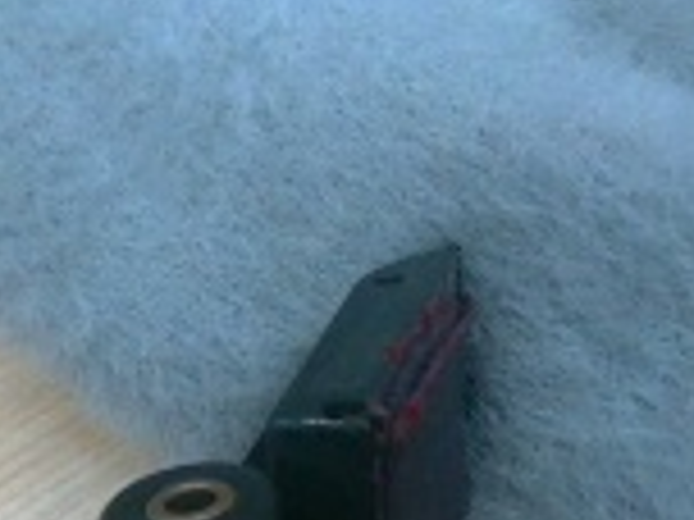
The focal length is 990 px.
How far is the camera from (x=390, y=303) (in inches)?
3.43

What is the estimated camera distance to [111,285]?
0.104 meters

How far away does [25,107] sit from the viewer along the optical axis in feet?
0.367

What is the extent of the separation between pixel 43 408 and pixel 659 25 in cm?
10.3

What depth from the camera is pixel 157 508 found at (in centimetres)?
7.0

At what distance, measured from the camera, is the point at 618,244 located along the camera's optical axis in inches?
3.58

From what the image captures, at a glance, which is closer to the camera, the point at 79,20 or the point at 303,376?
the point at 303,376

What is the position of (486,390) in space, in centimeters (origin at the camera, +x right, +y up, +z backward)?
(1.3, -1.2, -9.2)

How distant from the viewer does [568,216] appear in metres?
0.093

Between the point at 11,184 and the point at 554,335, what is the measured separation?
5.7cm

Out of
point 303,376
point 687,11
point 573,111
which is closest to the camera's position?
point 303,376

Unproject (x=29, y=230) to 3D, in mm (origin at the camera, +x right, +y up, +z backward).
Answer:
(-30, 3, -108)

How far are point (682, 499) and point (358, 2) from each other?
0.065 metres

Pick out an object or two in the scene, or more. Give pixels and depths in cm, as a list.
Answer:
- mitten (184, 98): 10.7 cm

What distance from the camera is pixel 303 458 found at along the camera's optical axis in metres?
0.071

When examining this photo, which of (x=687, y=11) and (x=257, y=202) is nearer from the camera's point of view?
(x=257, y=202)

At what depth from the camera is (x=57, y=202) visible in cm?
10.8
